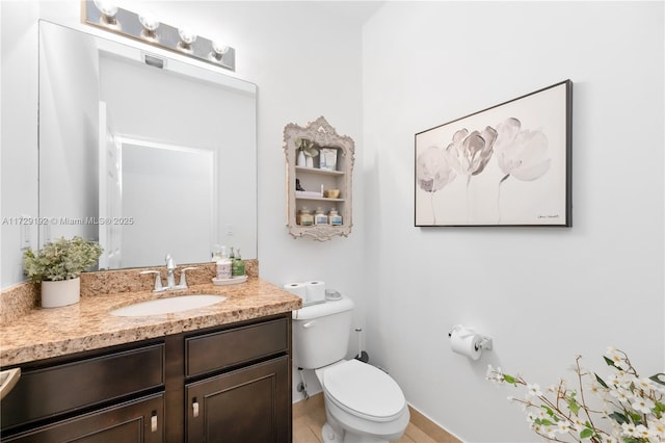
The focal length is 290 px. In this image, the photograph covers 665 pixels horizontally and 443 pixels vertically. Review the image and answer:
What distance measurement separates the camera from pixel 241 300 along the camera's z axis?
1.24 meters

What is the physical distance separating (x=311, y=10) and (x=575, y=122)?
170 cm

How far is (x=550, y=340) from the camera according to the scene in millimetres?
1225

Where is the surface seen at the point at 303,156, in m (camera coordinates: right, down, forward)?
(-0.18, -0.40, 1.82)

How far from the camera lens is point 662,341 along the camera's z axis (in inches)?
37.9

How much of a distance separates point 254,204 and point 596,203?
5.18 feet

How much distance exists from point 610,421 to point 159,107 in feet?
7.68

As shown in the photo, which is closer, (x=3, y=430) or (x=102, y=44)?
(x=3, y=430)

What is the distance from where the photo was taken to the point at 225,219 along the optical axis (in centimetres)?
165

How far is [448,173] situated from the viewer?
5.18ft

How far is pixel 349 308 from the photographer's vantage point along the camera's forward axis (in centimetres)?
176

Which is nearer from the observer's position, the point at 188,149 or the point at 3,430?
the point at 3,430

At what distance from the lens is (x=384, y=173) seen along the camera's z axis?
200 centimetres

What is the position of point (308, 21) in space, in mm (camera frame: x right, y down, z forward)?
(-162, -1328, 1939)

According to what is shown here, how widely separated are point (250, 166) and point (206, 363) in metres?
1.07

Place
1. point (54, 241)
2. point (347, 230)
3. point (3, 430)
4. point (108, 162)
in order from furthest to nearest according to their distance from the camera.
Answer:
point (347, 230) → point (108, 162) → point (54, 241) → point (3, 430)

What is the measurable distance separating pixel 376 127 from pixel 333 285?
45.2 inches

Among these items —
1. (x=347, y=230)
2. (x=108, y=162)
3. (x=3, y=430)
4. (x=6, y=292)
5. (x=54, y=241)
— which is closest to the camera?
(x=3, y=430)

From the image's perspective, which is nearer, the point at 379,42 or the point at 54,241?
the point at 54,241

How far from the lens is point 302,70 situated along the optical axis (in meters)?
1.91

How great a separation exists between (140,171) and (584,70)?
1.97 m

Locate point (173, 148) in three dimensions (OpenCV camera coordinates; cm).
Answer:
(-83, -38, 152)

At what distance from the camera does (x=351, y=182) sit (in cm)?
197
